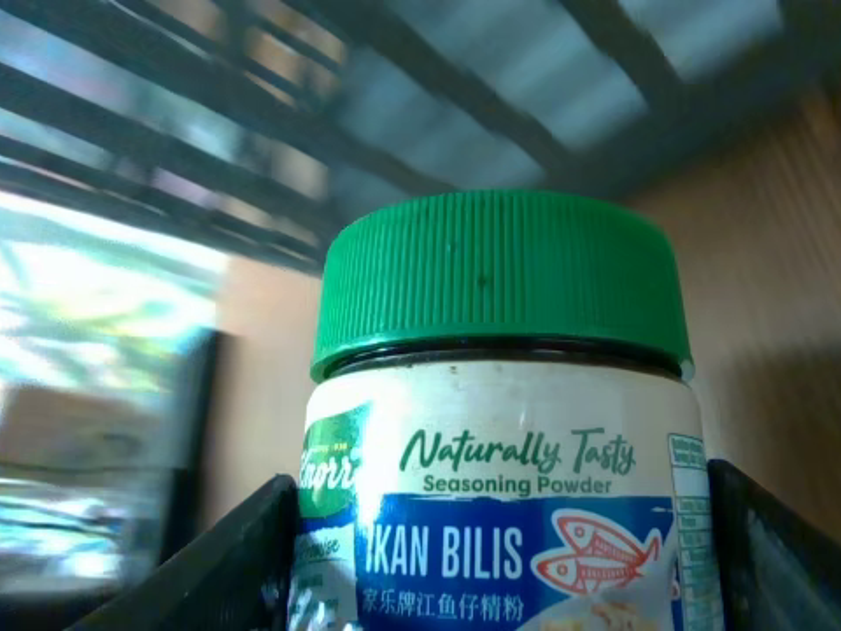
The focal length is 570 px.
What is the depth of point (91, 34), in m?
0.119
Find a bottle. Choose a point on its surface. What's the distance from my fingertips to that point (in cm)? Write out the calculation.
Where the fingertips would meet: pixel (489, 522), depth ~ 9.5 cm
Bottle: pixel (505, 491), depth ~ 6.8 cm
Forward = object depth - fingertip depth = 6.8 - 9.5 = -2.7 cm
Right of the fingertips ~ 0.2 cm
Down from the fingertips ~ -1.4 cm
Distance = sqrt(forward**2 + right**2 + down**2) = sqrt((-2.7)**2 + 0.2**2 + (-1.4)**2) = 3.0 cm
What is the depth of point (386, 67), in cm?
13.6
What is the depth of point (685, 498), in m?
0.078
